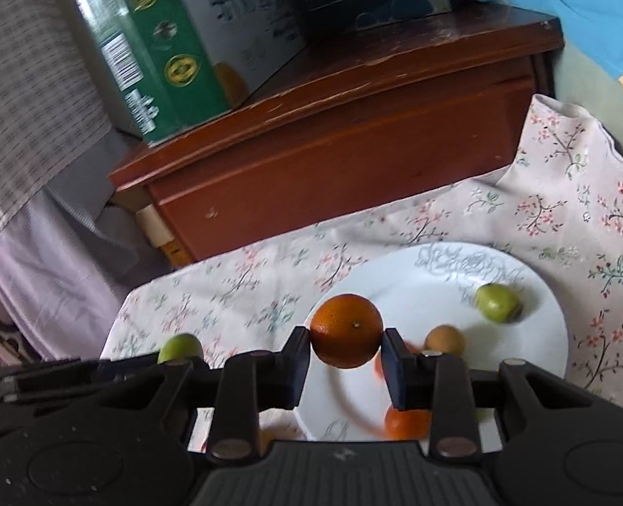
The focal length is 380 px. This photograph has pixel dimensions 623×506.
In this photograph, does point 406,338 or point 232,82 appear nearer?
point 406,338

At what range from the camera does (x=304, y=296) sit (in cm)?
36.5

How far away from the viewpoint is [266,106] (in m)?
0.32

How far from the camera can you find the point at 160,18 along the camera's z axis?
10.85 inches

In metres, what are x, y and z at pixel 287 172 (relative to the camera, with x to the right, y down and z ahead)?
(-0.025, -0.082, 0.382)

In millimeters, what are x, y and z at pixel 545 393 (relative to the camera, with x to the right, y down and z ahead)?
(51, 32, 69)

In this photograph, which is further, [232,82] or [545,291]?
[232,82]

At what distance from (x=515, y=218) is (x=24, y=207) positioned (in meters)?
0.68

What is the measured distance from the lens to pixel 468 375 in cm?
8.1

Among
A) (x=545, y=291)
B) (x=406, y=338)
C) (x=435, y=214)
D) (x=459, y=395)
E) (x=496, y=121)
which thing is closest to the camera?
(x=459, y=395)

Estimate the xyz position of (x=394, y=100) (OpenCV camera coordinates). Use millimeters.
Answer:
(73, -138, 321)

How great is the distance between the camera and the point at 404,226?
38.0 centimetres

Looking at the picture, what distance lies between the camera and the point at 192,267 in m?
0.47

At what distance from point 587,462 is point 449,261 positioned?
27.3cm

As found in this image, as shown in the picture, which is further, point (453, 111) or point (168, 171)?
point (168, 171)

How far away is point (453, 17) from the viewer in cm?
35.3

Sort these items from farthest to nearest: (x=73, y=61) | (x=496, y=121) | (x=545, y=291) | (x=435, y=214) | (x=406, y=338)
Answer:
(x=73, y=61)
(x=435, y=214)
(x=496, y=121)
(x=406, y=338)
(x=545, y=291)

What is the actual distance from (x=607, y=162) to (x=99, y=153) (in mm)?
729

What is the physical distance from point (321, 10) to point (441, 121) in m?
0.31

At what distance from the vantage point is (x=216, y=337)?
0.37 m

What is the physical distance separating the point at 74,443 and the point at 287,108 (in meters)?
0.31

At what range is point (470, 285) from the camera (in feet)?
0.93

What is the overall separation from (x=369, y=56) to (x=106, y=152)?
20.83 inches
